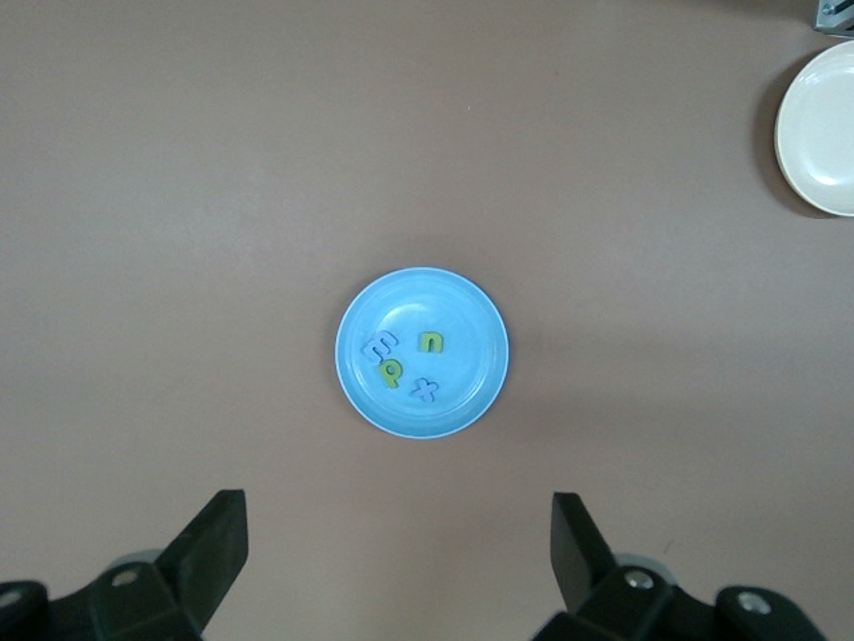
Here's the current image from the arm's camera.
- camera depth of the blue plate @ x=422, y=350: 61.6 centimeters
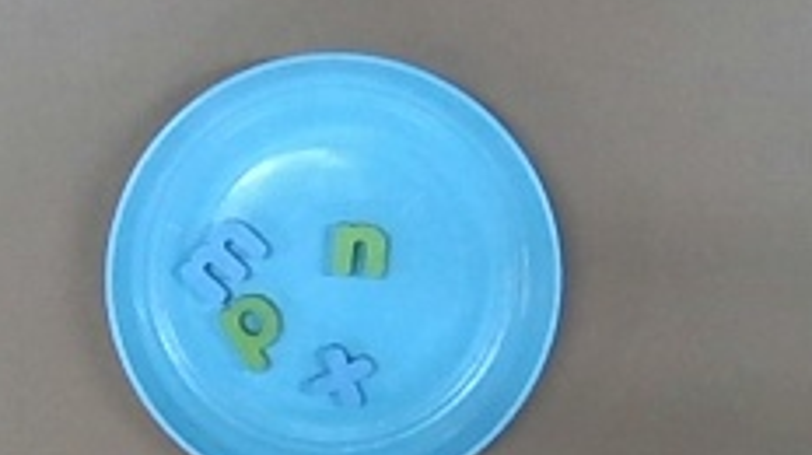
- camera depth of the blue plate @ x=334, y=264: 61.5 centimeters
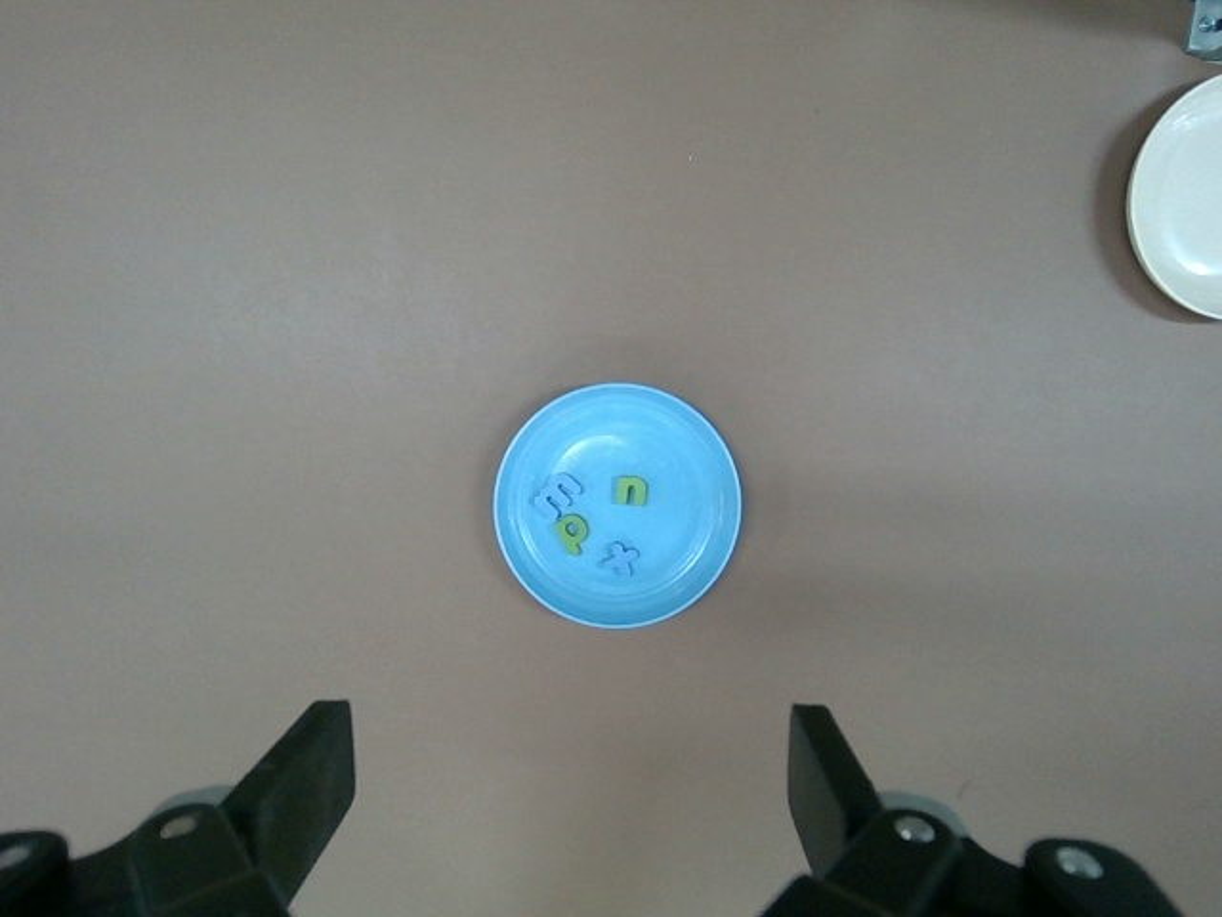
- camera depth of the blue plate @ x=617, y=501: 61.7 centimeters
